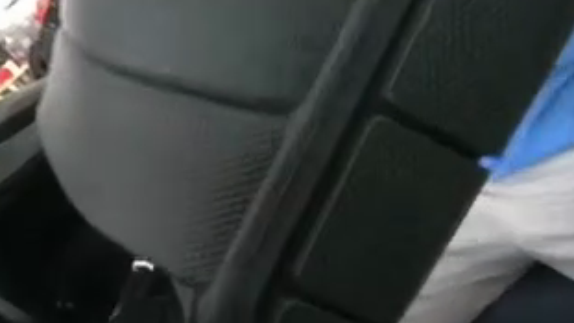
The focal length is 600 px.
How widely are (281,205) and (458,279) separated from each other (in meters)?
1.021

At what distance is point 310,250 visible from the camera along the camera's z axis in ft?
0.255

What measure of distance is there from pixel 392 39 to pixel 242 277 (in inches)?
1.35

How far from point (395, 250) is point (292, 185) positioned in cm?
1.6

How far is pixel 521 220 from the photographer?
100.1 cm

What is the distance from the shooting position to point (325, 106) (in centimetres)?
7.5

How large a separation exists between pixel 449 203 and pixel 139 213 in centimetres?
4.2

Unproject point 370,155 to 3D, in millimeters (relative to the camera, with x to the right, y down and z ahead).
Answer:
(10, 0, 76)

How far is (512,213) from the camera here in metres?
1.013

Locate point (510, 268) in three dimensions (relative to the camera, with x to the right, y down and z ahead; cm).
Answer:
(36.3, 18.0, 104.6)

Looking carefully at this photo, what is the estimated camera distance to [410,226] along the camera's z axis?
78 millimetres

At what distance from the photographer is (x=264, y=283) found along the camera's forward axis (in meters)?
0.078

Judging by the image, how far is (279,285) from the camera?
7.8 centimetres

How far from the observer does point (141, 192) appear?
0.086 m

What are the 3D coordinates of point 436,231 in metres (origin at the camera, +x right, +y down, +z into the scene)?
(0.018, 0.009, 0.079)

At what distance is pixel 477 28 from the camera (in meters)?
0.073
